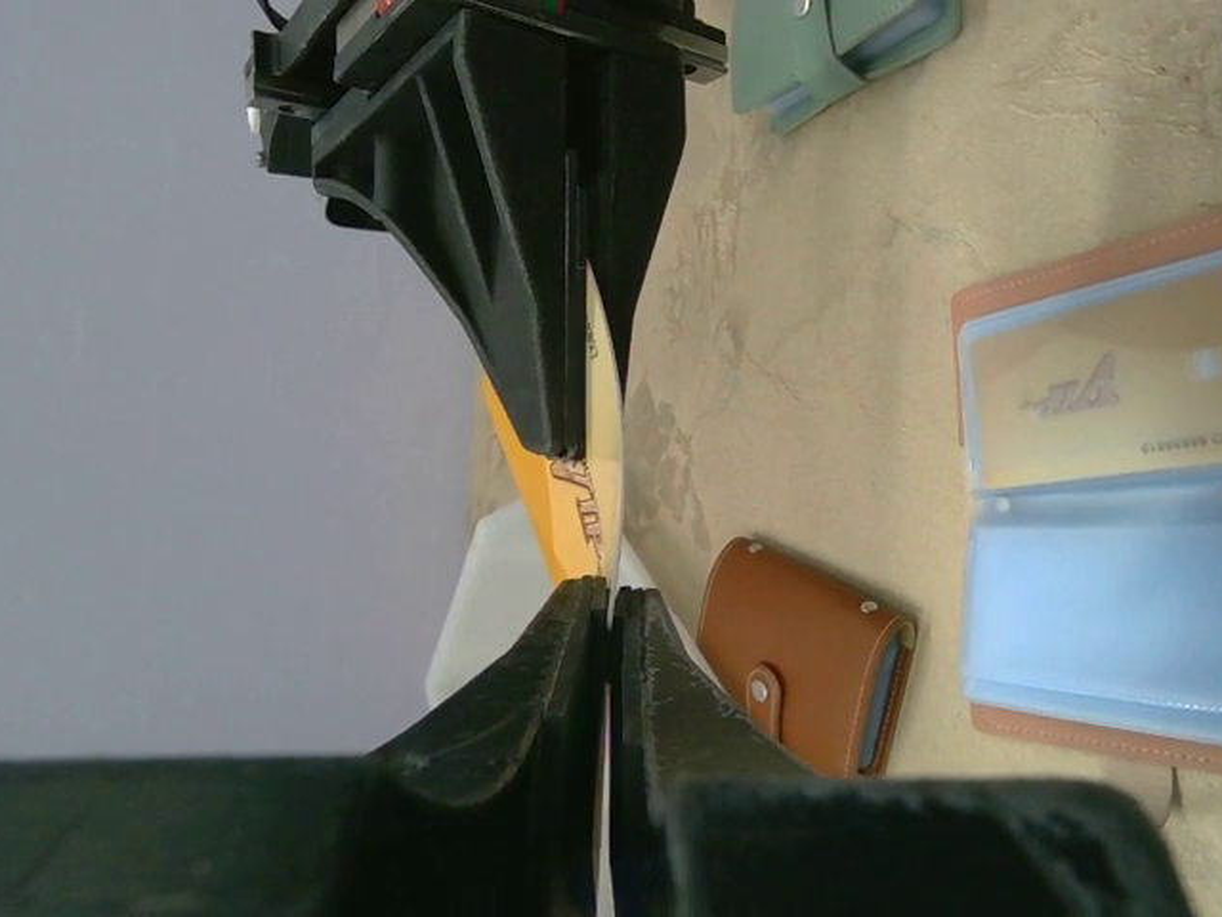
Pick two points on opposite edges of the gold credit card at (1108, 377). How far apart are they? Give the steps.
Real size ≈ 5.3 cm
Edges: (1099, 305), (1120, 473)
Size in pixels = √((1120 - 1099)² + (473 - 305)²) = 169 px
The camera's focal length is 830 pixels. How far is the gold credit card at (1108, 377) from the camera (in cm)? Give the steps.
Distance from the camera = focal length · real size / size in pixels = 830 · 5.3 / 169 = 26.0 cm
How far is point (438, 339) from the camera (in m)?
0.698
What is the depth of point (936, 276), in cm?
32.1
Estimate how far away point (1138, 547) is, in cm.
24.5
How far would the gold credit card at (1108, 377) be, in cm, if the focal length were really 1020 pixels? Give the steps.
Distance from the camera = focal length · real size / size in pixels = 1020 · 5.3 / 169 = 32.0 cm
